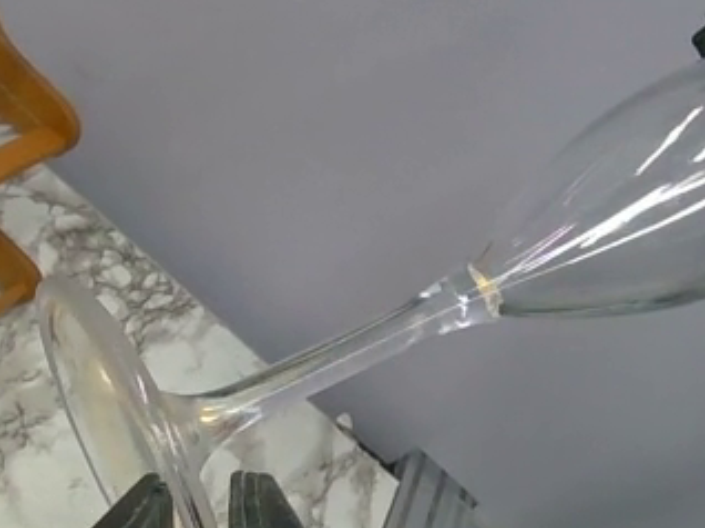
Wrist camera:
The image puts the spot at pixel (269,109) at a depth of 0.768 m.
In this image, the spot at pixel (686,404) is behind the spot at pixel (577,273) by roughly 0.593 m.
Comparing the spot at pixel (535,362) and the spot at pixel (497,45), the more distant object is the spot at pixel (535,362).
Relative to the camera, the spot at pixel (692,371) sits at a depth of 0.767 m.
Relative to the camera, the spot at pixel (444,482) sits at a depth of 0.905 m.
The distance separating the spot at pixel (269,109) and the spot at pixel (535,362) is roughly 0.329 m.
